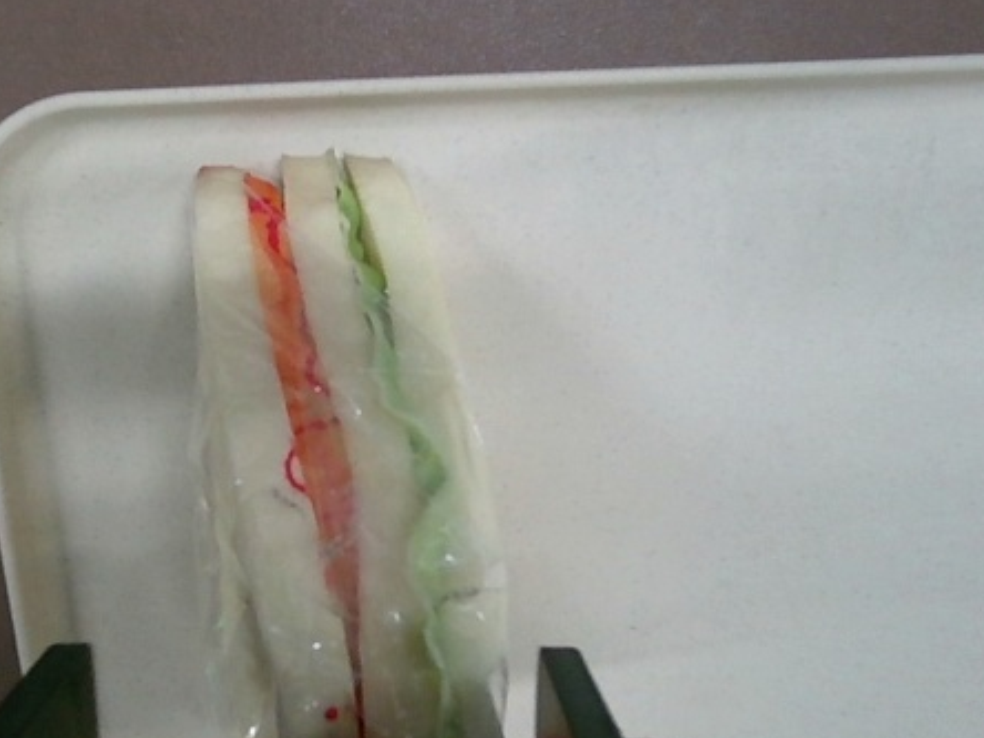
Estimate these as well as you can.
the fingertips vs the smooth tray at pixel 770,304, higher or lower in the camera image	lower
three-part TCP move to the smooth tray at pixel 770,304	10.9 cm to the right, 6.5 cm up, 6.2 cm forward
